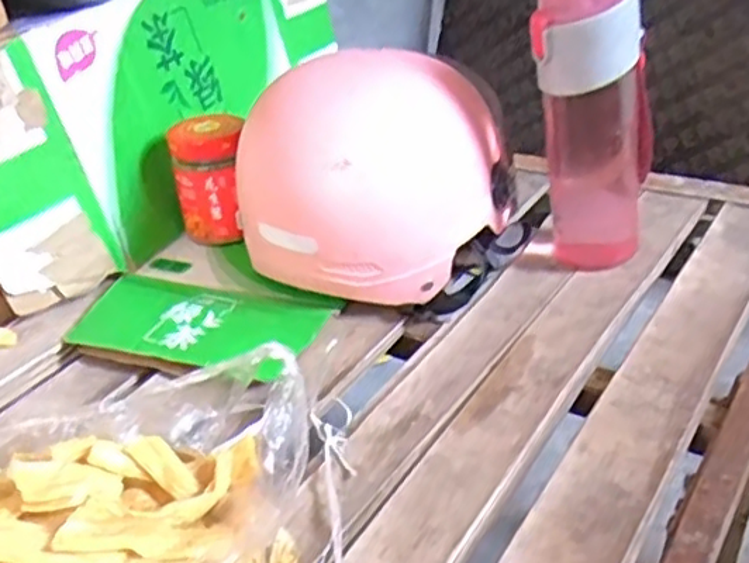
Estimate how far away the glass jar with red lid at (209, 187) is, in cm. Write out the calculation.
Endpoints: (204, 115), (203, 244)
Actual span ≈ 11.7 cm
Apparent span = √((204 − 203)² + (244 − 115)²) = 129 px
Focal length ≈ 790 px
Distance from the camera = focal length × actual span ÷ apparent span = 790 × 11.7 ÷ 129 = 71.7 cm
